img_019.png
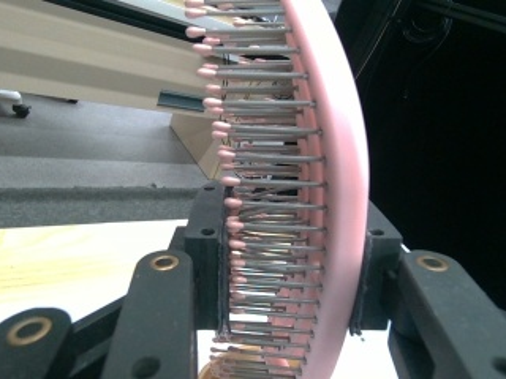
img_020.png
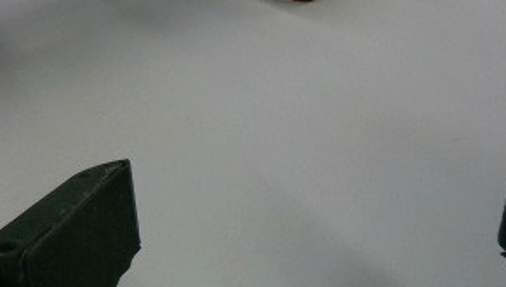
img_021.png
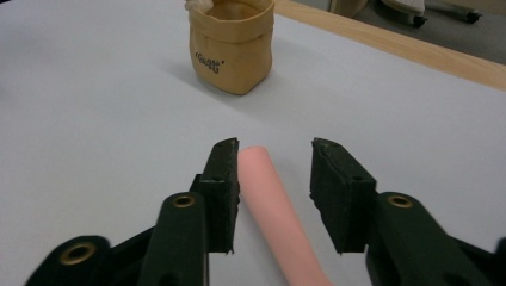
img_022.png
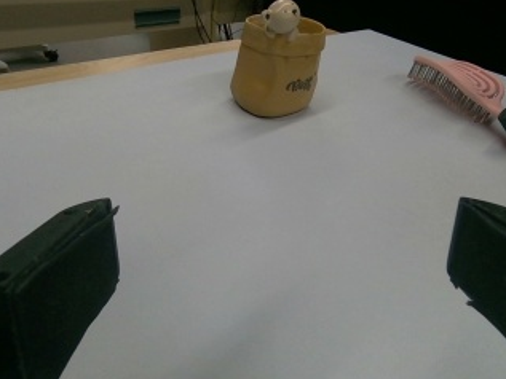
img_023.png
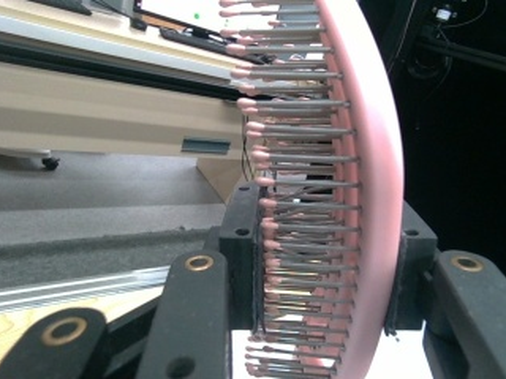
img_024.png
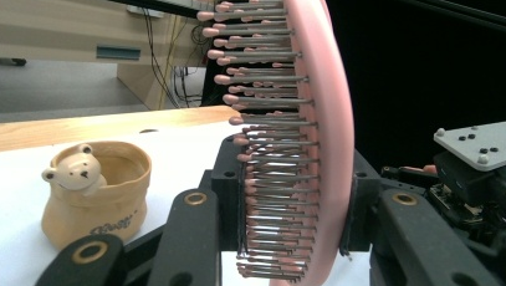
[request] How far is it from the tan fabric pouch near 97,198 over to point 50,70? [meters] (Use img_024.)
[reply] I'd say 1.991 meters.
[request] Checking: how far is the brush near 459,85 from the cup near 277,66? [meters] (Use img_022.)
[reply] My estimate is 0.226 meters.
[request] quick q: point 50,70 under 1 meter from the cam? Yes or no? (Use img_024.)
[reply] no
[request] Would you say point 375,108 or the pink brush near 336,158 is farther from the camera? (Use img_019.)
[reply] That's point 375,108.
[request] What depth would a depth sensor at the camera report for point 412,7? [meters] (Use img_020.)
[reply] Somewhere near 0.260 meters.
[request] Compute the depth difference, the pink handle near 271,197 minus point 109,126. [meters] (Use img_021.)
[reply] Something like -0.080 meters.
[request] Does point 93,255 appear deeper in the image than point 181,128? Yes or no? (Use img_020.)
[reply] no
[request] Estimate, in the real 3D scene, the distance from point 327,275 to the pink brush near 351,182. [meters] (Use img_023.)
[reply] My estimate is 0.027 meters.
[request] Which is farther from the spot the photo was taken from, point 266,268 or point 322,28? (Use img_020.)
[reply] That would be point 322,28.
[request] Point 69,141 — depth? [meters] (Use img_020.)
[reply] I'd say 0.221 meters.
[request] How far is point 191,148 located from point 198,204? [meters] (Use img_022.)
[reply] Somewhere around 0.067 meters.
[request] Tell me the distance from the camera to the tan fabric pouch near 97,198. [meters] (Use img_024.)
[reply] Maybe 0.210 meters.
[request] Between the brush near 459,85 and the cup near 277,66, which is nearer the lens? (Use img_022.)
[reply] The cup is nearer the lens.
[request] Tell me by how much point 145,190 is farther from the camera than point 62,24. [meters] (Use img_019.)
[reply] The gap is 0.425 meters.
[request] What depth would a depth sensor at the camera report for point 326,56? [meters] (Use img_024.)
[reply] I'd say 0.069 meters.
